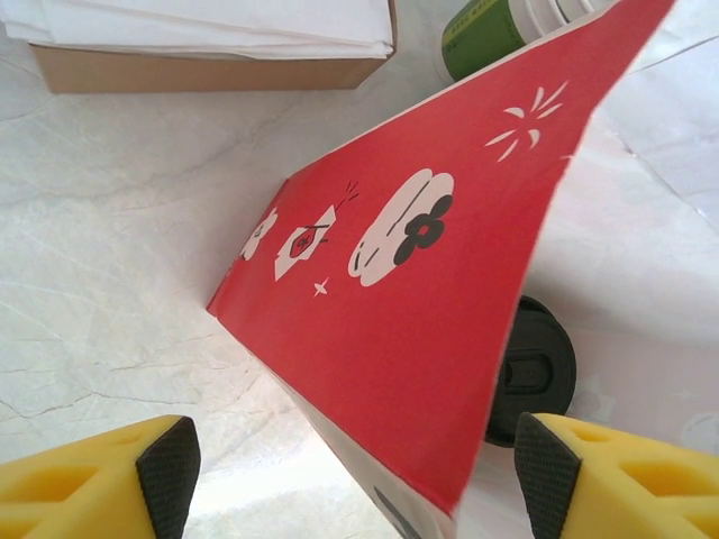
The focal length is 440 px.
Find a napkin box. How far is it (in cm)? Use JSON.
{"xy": [71, 72], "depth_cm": 23.1}
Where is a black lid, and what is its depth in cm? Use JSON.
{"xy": [537, 375], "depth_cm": 25.3}
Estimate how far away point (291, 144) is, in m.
0.318
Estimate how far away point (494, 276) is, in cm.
7.0
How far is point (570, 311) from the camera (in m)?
0.278
